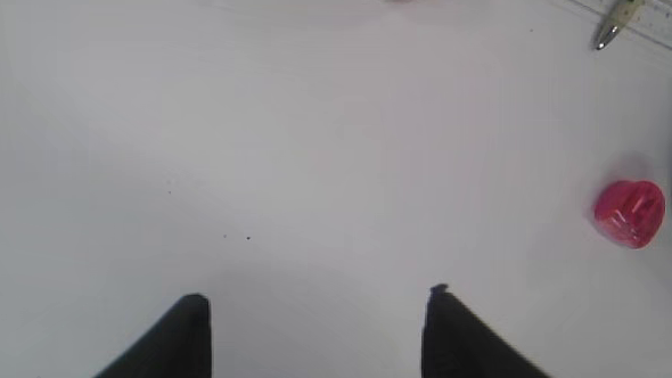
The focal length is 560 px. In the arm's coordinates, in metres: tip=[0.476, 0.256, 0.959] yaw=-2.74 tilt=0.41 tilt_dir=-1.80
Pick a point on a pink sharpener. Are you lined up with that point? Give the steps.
Pink sharpener: pixel (629, 213)
Spot straight below the gripper: (226, 229)
Offset right in the picture ≈ 0.243 m
Offset up in the picture ≈ 0.007 m
Picture right, in the arm's axes = (cos(yaw), sin(yaw)) = (cos(-2.74), sin(-2.74)) = (-0.920, -0.391)
Picture up, in the arm's axes = (-sin(yaw), cos(yaw)) = (0.391, -0.920)
Move = offset right × picture right + offset up × picture up = 0.243 × (-0.920, -0.391) + 0.007 × (0.391, -0.920) = (-0.221, -0.101) m
Goal = tip + move = (0.476, 0.256) + (-0.221, -0.101) = (0.255, 0.155) m
Length of the move = √((-0.221)² + (-0.101)²) = 0.243 m
Lined up (within 0.02 m)? 0.243 ≥ 0.02, so no
